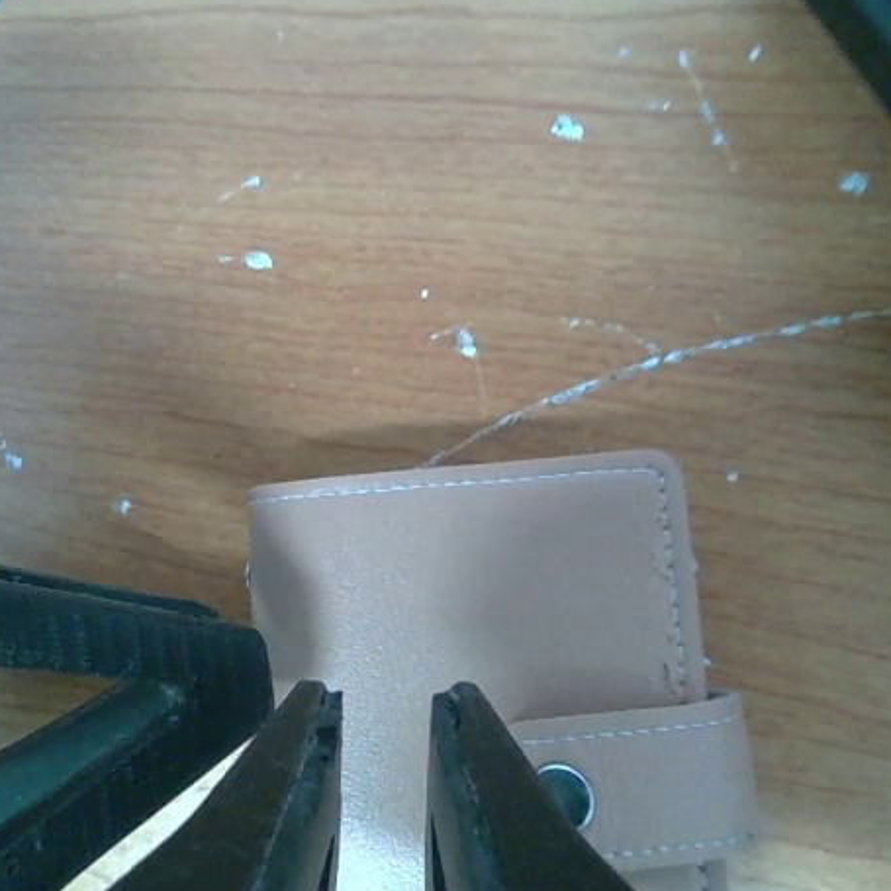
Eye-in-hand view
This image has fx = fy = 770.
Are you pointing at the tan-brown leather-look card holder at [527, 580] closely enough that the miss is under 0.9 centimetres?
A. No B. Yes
A
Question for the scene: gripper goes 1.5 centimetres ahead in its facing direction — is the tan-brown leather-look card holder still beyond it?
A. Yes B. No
A
